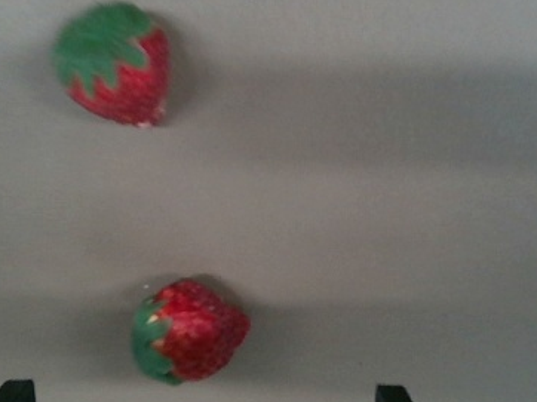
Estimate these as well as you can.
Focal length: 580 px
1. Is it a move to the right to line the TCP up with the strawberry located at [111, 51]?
No.
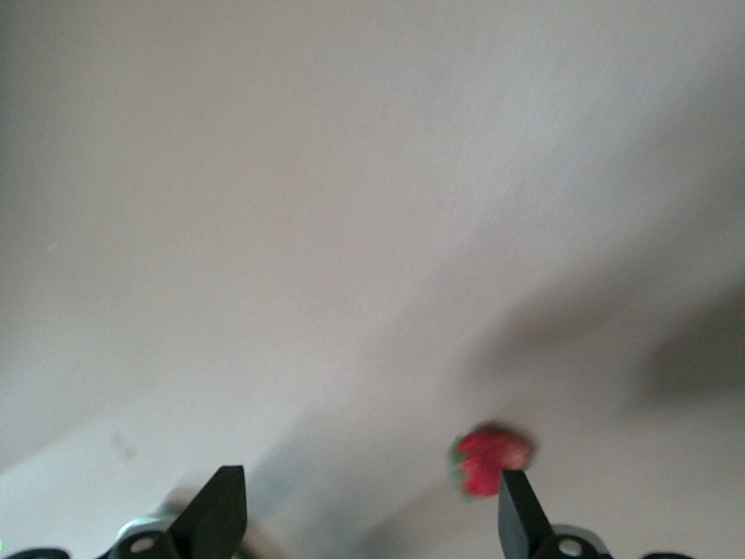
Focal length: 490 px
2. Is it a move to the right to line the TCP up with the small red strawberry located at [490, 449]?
Yes.
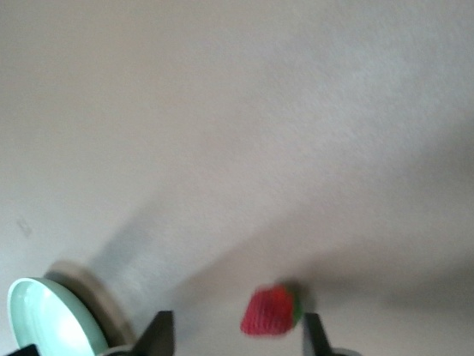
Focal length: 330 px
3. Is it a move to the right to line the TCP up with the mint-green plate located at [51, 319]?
No.
